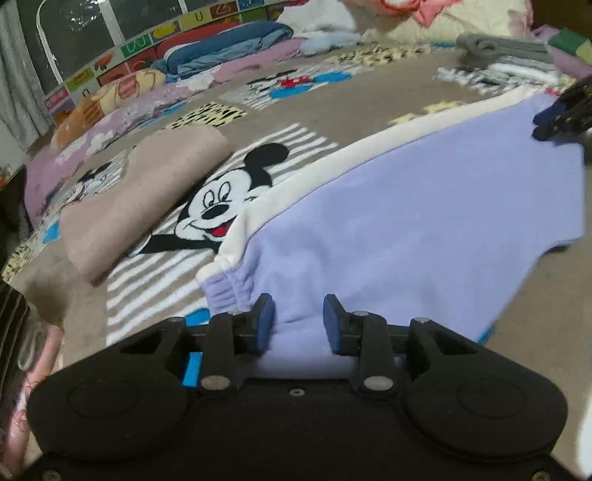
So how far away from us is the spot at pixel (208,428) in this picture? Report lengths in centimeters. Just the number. 4.3
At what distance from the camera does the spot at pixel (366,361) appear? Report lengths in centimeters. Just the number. 6.8
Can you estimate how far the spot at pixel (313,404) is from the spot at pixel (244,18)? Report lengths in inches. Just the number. 67.7
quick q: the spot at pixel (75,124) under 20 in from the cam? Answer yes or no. no
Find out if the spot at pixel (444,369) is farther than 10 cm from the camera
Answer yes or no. no
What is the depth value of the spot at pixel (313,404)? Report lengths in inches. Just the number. 2.1
